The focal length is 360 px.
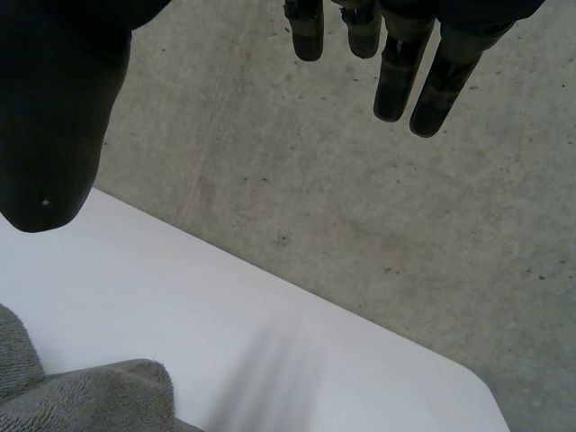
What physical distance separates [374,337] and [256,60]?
21.20 inches

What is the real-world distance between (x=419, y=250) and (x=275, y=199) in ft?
0.912

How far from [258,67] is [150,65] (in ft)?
0.713

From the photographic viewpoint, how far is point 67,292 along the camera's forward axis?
1.451 ft

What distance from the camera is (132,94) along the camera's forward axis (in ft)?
2.293

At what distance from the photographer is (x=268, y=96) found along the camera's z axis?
0.640 m

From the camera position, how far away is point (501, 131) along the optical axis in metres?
0.566

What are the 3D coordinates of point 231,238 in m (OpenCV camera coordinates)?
(-0.107, 0.052, 0.713)

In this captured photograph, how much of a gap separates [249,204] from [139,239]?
21.1cm

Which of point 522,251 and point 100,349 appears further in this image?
point 522,251

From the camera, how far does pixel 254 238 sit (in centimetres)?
70.2

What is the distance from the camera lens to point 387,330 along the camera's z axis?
0.670m

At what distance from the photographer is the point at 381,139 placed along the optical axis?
611 millimetres

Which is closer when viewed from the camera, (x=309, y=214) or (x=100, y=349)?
(x=100, y=349)

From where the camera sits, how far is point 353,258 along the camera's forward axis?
665 mm

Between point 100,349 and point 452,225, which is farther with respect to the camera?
point 452,225

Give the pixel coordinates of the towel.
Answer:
(81, 396)

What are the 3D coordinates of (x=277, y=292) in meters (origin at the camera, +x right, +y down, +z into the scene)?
(-0.013, 0.144, 0.649)
